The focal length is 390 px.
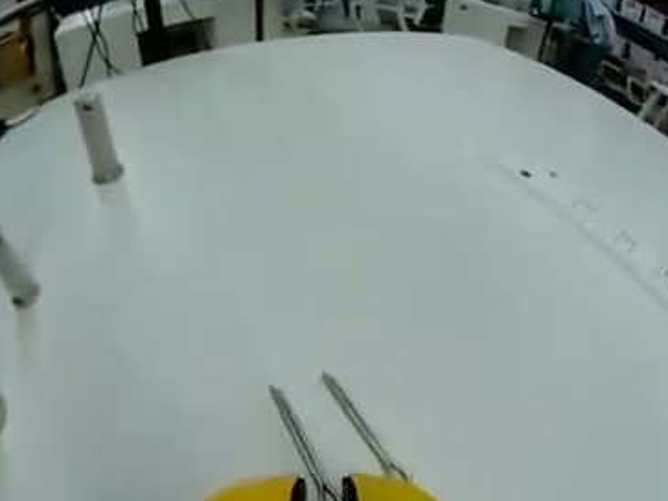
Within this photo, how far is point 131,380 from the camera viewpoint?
135 millimetres

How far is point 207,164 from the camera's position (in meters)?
0.259

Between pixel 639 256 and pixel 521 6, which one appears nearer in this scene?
pixel 639 256

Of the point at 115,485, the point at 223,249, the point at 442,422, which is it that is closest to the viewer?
the point at 115,485

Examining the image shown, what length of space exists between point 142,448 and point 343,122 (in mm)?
284

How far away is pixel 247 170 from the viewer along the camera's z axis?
255 mm

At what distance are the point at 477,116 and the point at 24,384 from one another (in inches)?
16.70

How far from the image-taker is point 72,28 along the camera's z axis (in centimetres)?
132.4

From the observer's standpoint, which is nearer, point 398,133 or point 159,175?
point 159,175

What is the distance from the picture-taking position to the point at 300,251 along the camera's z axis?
0.197 meters

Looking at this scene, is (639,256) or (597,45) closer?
(639,256)

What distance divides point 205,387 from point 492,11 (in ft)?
11.797

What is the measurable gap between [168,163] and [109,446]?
0.673 feet

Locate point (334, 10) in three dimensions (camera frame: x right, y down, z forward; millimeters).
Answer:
(25, -1759, 2457)

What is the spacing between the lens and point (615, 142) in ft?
1.357

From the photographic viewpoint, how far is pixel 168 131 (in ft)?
0.991

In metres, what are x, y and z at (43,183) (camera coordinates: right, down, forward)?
(-0.230, -0.063, 0.247)

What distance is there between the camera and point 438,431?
13.0cm

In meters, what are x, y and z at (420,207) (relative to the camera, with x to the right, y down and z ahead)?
(0.053, -0.027, 0.234)

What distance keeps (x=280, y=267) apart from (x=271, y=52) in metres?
0.447

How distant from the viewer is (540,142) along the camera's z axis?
1.135 ft

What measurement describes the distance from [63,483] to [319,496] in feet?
0.317

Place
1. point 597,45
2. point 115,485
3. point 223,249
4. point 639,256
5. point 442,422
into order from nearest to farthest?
point 115,485, point 442,422, point 223,249, point 639,256, point 597,45
